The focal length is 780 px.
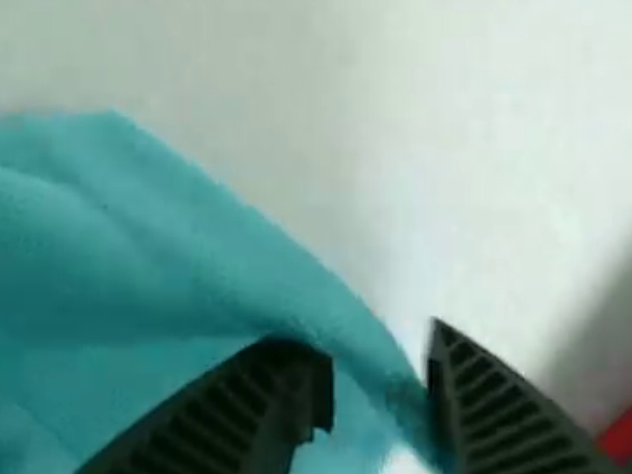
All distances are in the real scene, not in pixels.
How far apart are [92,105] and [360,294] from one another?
0.07 metres

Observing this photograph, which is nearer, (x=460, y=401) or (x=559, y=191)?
(x=460, y=401)

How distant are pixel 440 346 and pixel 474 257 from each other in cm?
4.9

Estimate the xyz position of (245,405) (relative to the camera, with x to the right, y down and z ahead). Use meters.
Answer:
(-0.010, 0.024, 0.112)

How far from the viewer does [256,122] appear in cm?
16.3

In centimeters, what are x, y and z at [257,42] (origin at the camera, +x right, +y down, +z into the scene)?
(-1.2, -3.9, 15.9)

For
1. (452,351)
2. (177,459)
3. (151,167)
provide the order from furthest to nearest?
(151,167)
(452,351)
(177,459)

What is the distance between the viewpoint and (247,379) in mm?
117

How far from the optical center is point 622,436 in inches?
6.54

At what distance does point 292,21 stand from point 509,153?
53 millimetres

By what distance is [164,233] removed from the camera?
0.481ft

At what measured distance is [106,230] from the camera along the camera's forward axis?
0.15 m

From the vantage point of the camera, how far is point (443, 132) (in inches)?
6.48

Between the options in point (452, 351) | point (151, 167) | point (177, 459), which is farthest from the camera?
point (151, 167)

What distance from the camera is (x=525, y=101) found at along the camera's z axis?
6.45 inches

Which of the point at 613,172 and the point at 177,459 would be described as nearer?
the point at 177,459

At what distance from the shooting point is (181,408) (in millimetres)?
109

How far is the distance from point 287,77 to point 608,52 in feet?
0.22

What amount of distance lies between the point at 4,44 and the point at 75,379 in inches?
2.62

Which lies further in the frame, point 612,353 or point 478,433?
point 612,353

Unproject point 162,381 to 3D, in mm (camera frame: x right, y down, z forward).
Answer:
(-30, 28, 156)

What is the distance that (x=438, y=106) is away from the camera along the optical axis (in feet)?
0.54

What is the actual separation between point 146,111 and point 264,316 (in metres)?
0.05
